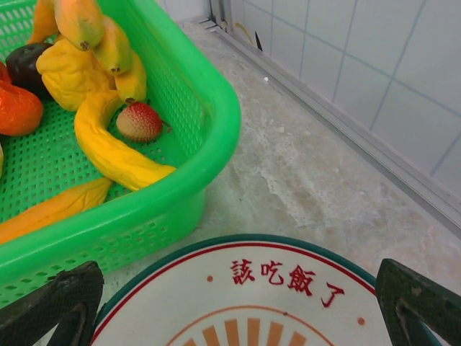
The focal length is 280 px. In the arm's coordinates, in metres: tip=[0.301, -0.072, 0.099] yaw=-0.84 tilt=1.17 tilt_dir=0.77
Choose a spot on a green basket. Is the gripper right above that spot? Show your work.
Green basket: at (216, 107)
Spot straight below the gripper: (252, 333)
Gap right in the picture ≈ -0.012 m
Gap up in the picture ≈ 0.089 m
Picture right, in the arm's axes = (cos(yaw), sin(yaw)) = (cos(-0.84), sin(-0.84)) = (0.667, -0.745)
Picture up, in the arm's axes = (-sin(yaw), cos(yaw)) = (0.745, 0.667)
Move = gap right × picture right + gap up × picture up = -0.012 × (0.667, -0.745) + 0.089 × (0.745, 0.667) = (0.058, 0.068) m
Goal = tip + move = (0.301, -0.072) + (0.058, 0.068) = (0.359, -0.004) m
Length of the move = √(0.058² + 0.068²) = 0.089 m
Lined up (within 0.02 m)? 0.089 ≥ 0.02, so no
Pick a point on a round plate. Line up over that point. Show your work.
Round plate: at (245, 288)
Spot straight below the gripper: (252, 333)
Gap right in the picture ≈ -0.004 m
Gap up in the picture ≈ 0.024 m
Picture right, in the arm's axes = (cos(yaw), sin(yaw)) = (cos(-0.84), sin(-0.84)) = (0.667, -0.745)
Picture up, in the arm's axes = (-sin(yaw), cos(yaw)) = (0.745, 0.667)
Move = gap right × picture right + gap up × picture up = -0.004 × (0.667, -0.745) + 0.024 × (0.745, 0.667) = (0.015, 0.019) m
Goal = tip + move = (0.301, -0.072) + (0.015, 0.019) = (0.316, -0.053) m
Length of the move = √(0.015² + 0.019²) = 0.024 m
Lined up already (within 0.02 m)? 0.024 ≥ 0.02, so no
